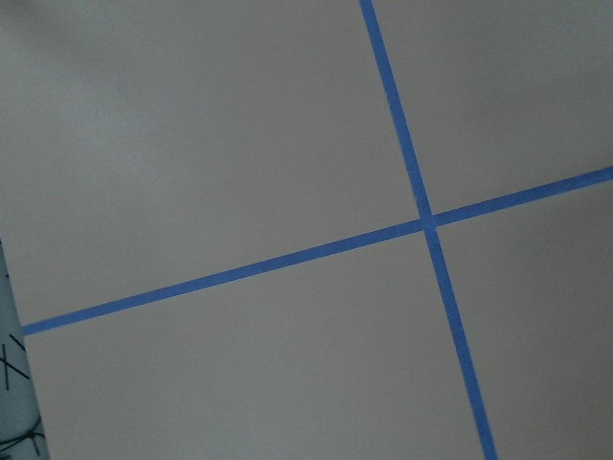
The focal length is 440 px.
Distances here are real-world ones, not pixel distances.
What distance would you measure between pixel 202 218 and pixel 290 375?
0.160 metres

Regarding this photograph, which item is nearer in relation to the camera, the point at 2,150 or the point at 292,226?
the point at 292,226

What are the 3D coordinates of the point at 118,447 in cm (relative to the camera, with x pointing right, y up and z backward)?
(-17.9, -20.4, -42.1)

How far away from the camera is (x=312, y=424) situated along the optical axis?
387 mm

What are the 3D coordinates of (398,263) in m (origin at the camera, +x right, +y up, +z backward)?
(0.077, -0.026, -0.373)

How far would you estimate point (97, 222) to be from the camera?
16.69 inches

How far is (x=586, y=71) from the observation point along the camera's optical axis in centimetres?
34.5

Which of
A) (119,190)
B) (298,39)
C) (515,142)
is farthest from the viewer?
(119,190)

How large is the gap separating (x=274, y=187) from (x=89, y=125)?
19.3 centimetres

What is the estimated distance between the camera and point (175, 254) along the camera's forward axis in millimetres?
410

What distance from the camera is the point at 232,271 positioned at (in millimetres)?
400

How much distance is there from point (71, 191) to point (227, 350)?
215 mm

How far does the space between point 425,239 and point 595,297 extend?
0.446ft

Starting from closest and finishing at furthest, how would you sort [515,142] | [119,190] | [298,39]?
[515,142] → [298,39] → [119,190]

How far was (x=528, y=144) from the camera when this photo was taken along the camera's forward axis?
35.4 centimetres

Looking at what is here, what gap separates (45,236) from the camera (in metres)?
0.434

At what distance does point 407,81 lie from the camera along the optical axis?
371 millimetres

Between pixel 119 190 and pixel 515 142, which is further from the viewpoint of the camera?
pixel 119 190

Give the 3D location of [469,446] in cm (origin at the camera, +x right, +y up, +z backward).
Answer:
(13.3, -17.5, -36.3)

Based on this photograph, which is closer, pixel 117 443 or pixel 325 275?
pixel 325 275

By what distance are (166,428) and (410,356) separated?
23.4cm

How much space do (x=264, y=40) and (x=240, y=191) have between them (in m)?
0.134

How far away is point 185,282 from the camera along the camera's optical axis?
40.9cm
